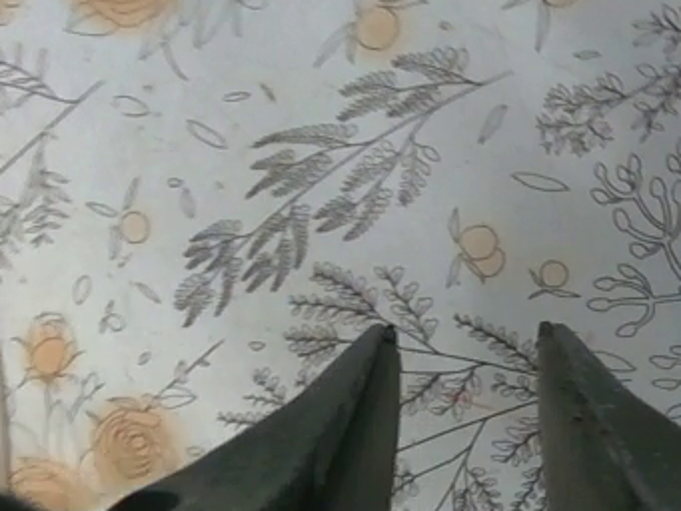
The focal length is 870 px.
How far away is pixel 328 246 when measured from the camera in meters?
0.232

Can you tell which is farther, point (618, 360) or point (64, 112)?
point (64, 112)

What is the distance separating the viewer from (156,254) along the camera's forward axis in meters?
0.252

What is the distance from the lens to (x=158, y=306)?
25.3 cm

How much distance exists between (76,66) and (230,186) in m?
0.058

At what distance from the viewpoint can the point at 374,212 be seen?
0.226 m

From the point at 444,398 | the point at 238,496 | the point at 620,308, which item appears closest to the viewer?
the point at 238,496

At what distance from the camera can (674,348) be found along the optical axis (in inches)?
7.89

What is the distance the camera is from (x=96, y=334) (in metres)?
0.262

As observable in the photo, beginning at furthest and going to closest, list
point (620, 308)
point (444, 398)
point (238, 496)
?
point (444, 398), point (620, 308), point (238, 496)

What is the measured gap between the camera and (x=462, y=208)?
8.52 inches

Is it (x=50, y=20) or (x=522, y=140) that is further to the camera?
(x=50, y=20)

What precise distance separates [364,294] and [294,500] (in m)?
0.151

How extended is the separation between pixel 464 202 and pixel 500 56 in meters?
0.037

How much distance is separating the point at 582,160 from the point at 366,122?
0.056m

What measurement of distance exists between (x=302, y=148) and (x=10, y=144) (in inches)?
3.62

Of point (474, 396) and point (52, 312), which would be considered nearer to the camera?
point (474, 396)

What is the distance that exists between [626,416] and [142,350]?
182 millimetres

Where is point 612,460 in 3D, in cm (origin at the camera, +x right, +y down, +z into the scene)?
(2.8, 2.1, 8.5)

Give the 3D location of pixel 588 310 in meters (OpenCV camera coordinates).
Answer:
(0.061, 0.014, 0.207)

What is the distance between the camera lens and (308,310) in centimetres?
23.6

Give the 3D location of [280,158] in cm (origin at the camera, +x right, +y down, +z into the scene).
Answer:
(-1.5, -2.6, 23.4)

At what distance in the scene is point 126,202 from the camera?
0.833 feet
